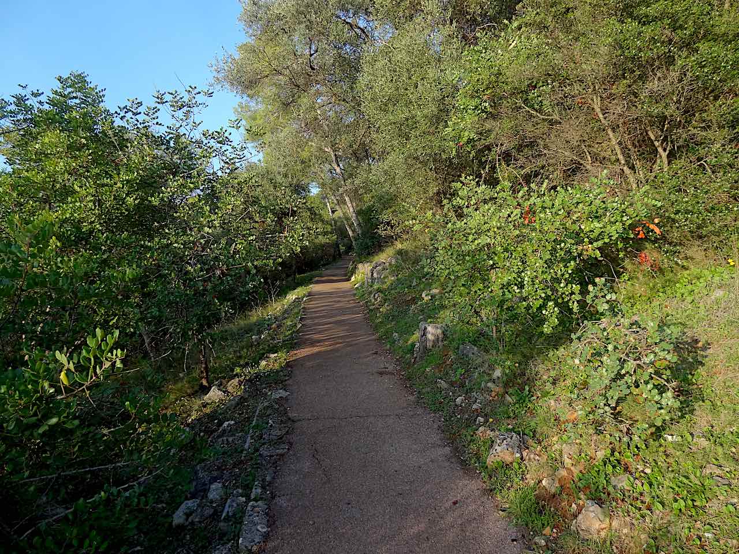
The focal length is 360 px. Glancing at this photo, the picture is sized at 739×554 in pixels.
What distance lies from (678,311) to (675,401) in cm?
242

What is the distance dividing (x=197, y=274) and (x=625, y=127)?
28.1 feet

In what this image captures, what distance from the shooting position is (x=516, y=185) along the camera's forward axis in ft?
31.4

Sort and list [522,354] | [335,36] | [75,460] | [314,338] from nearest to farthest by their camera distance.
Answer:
1. [75,460]
2. [522,354]
3. [314,338]
4. [335,36]

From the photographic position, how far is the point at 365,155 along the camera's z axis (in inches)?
900

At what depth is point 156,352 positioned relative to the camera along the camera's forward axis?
9.08 meters

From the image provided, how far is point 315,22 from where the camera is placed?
54.1ft

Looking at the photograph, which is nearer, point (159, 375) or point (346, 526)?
point (346, 526)

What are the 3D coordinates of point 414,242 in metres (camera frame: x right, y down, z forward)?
(1.83, -1.43, 14.73)

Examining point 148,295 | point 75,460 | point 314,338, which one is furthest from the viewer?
point 314,338

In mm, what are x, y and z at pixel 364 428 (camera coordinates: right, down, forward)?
(-82, 2277, 5414)

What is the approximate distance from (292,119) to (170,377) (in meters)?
15.8

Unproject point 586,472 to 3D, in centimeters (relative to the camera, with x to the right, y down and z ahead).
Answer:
(210, 190, 349)

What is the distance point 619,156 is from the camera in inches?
272

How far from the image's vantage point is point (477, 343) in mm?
6312

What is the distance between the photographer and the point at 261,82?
18.5 m

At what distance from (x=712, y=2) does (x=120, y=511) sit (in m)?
10.0

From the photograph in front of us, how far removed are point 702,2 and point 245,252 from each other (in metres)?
8.73

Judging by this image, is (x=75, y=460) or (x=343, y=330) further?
(x=343, y=330)

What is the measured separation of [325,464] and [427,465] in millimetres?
1298

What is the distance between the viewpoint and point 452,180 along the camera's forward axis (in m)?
12.4

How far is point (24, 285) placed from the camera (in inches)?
110

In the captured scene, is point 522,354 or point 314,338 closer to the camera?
point 522,354
